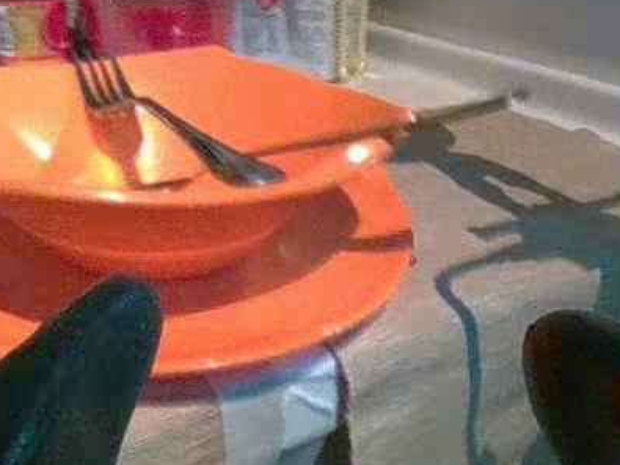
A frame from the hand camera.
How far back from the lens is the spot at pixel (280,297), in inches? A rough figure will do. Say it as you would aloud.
Nine inches.
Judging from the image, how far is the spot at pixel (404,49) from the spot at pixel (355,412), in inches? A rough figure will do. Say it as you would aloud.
Nineteen inches.
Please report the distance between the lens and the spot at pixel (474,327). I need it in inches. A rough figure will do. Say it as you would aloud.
Ten inches.
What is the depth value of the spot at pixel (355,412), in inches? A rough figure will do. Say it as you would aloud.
Nine inches.
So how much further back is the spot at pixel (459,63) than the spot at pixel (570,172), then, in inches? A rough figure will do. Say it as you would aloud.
Seven inches.
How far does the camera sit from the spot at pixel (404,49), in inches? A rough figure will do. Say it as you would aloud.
Twenty-five inches.
